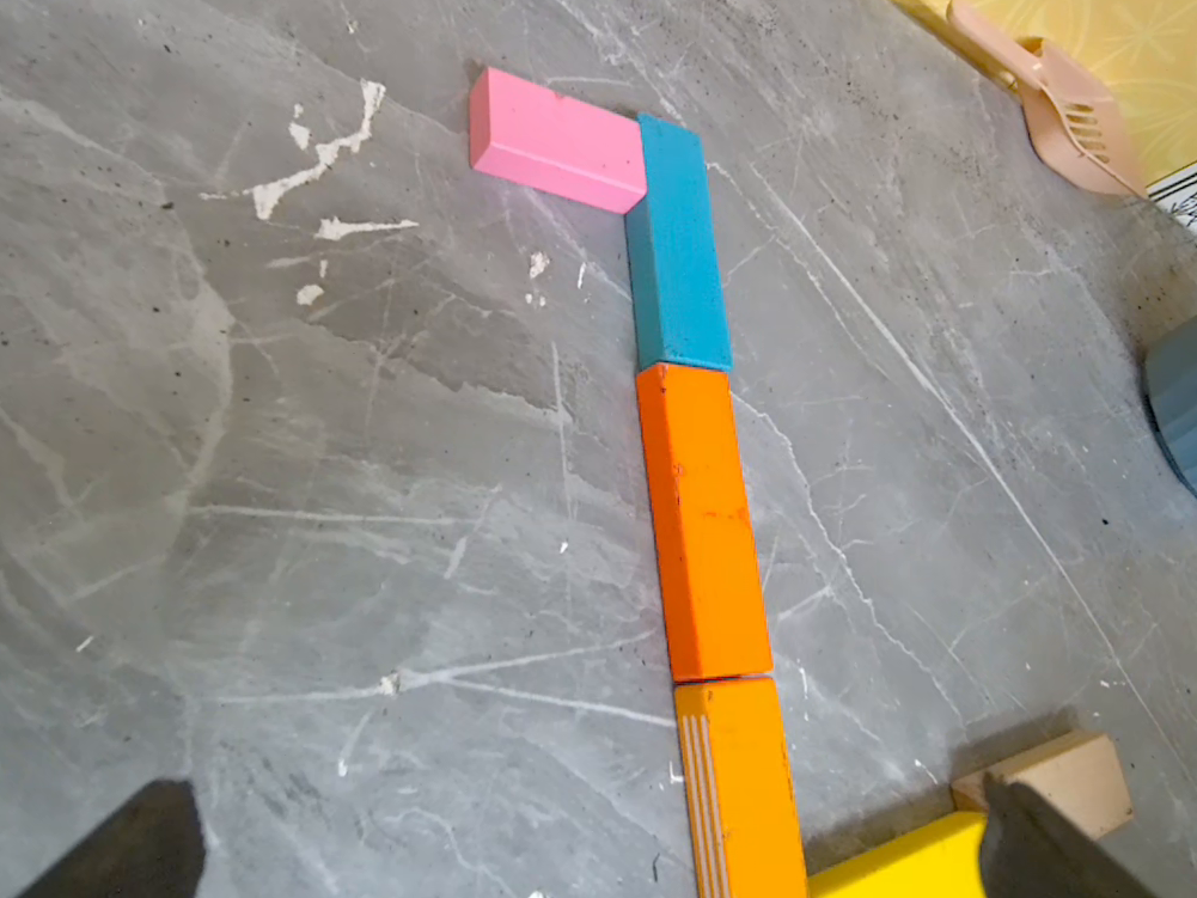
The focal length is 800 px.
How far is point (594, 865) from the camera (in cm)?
20.4
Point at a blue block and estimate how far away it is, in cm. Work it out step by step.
Pixel: (667, 228)
Endpoints: (663, 120), (684, 364)
Apparent size = sqrt((684 - 663)^2 + (364 - 120)^2) = 245 px
Actual size ≈ 8.9 cm
Distance = focal length * actual size / apparent size = 800 * 8.9 / 245 = 29.1 cm
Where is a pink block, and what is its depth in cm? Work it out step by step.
Pixel: (548, 139)
Endpoints: (469, 115), (643, 168)
Apparent size = sqrt((643 - 469)^2 + (168 - 115)^2) = 182 px
Actual size ≈ 6.2 cm
Distance = focal length * actual size / apparent size = 800 * 6.2 / 182 = 27.3 cm
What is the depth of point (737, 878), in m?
0.210
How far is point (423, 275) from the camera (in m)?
0.233
